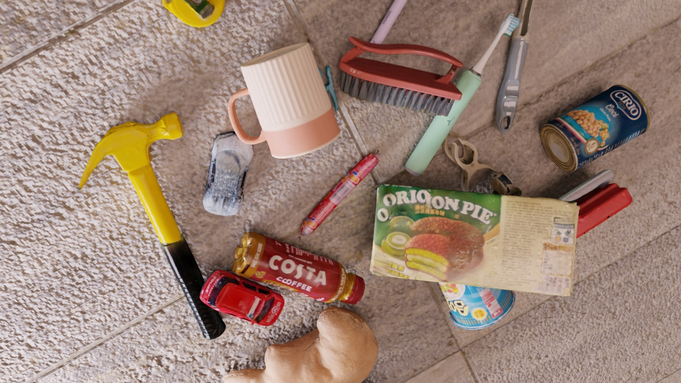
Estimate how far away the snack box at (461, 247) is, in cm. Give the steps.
Edge pixels: (373, 231), (575, 250)
Real size across the line of sight ≈ 25.3 cm
Apparent size = √((575 - 373)² + (250 - 231)²) = 203 px
Focal length ≈ 490 px
Distance = focal length · real size / apparent size = 490 · 25.3 / 203 = 61.1 cm
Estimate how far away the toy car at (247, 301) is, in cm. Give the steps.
Edge pixels: (203, 284), (279, 315)
Real size across the line of sight ≈ 10.6 cm
Apparent size = √((279 - 203)² + (315 - 284)²) = 82 px
Distance = focal length · real size / apparent size = 490 · 10.6 / 82 = 63.3 cm
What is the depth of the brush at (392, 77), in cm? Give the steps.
Edge pixels: (338, 67), (461, 92)
Real size across the line of sight ≈ 14.6 cm
Apparent size = √((461 - 338)² + (92 - 67)²) = 126 px
Distance = focal length · real size / apparent size = 490 · 14.6 / 126 = 56.8 cm
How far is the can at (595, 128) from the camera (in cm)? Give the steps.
Edge pixels: (547, 154), (643, 101)
Real size across the line of sight ≈ 14.6 cm
Apparent size = √((643 - 547)² + (154 - 101)²) = 110 px
Distance = focal length · real size / apparent size = 490 · 14.6 / 110 = 65.0 cm
